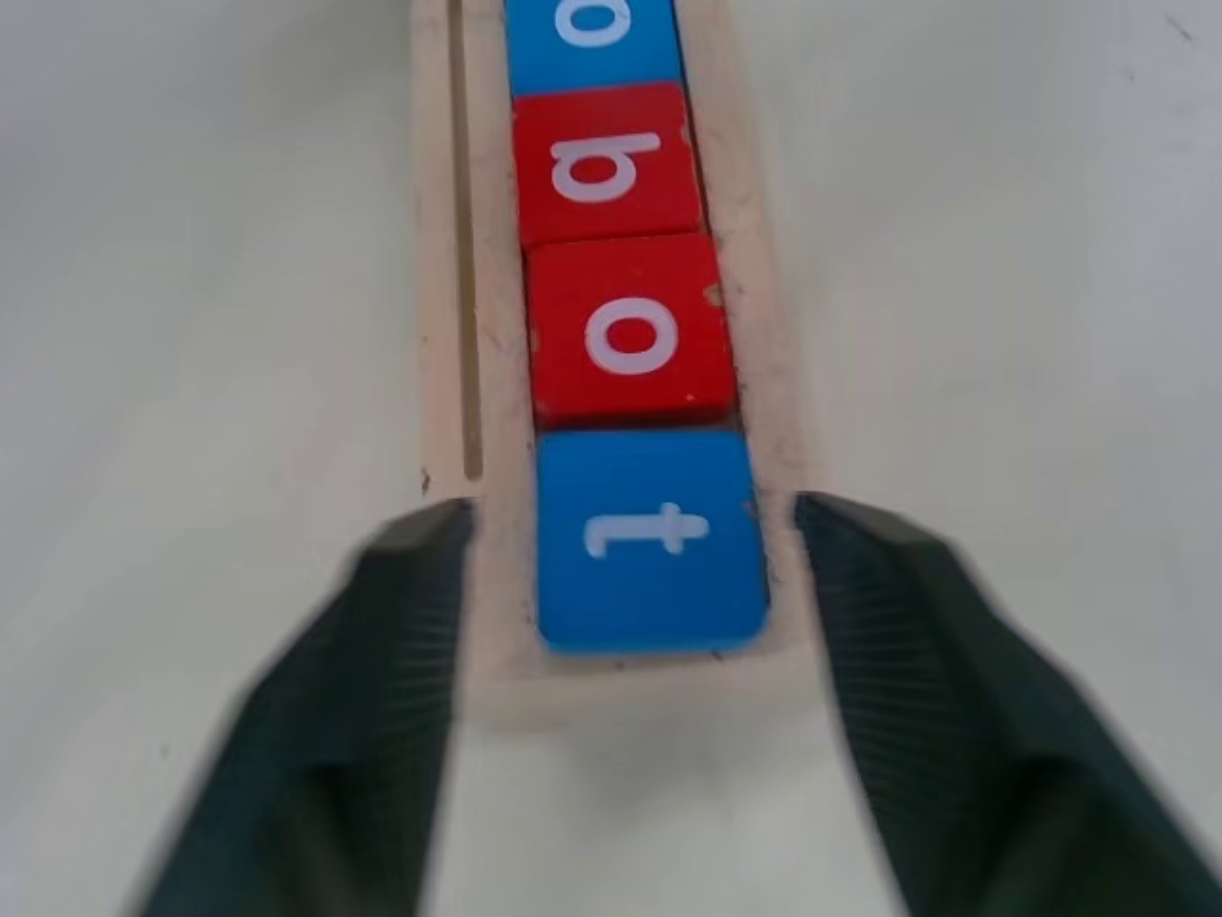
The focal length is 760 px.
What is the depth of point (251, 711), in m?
0.067
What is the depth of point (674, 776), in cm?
11.8
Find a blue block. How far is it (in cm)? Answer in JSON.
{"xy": [652, 553], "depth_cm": 9.9}
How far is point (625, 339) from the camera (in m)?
0.111
